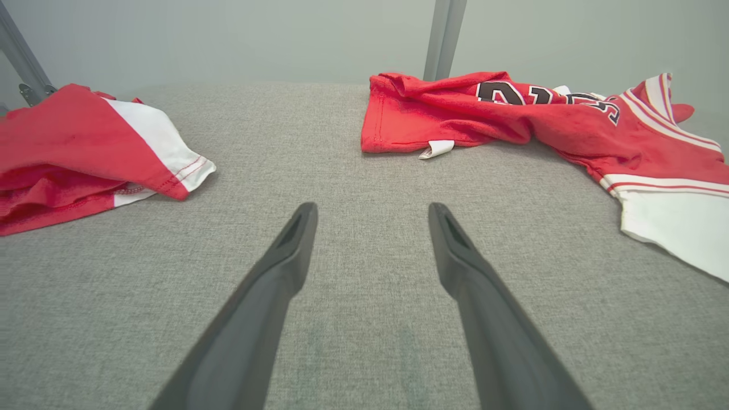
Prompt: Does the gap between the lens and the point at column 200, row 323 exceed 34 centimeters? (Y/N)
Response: N

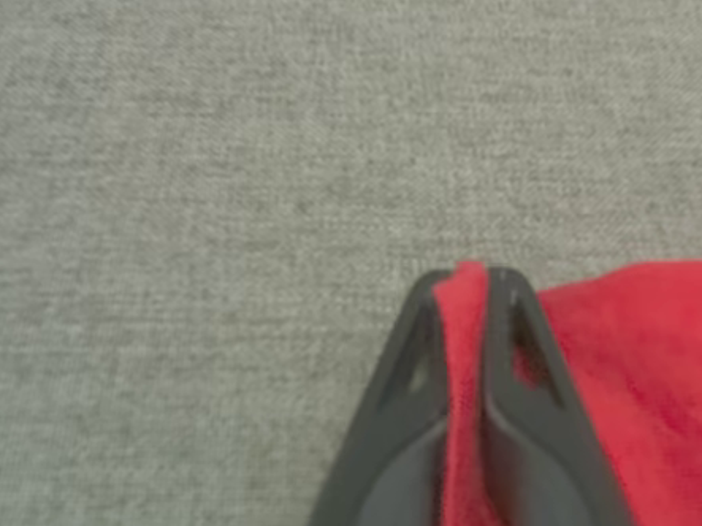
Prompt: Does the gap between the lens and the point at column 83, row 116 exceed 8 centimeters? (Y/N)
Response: Y

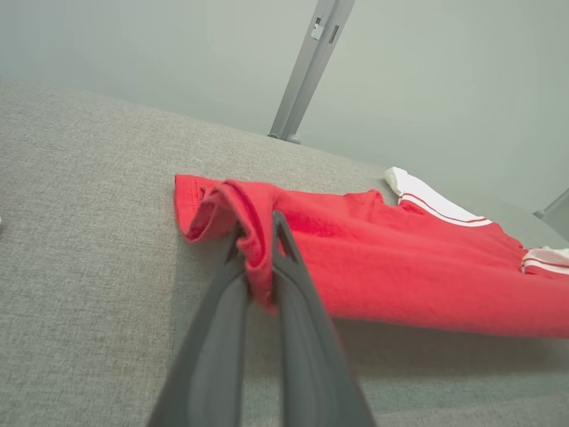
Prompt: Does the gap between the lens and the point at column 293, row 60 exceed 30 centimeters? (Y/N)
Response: Y

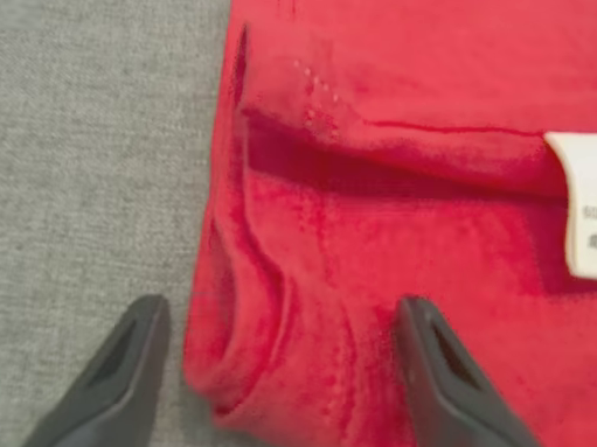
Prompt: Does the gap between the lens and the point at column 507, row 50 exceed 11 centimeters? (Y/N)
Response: Y

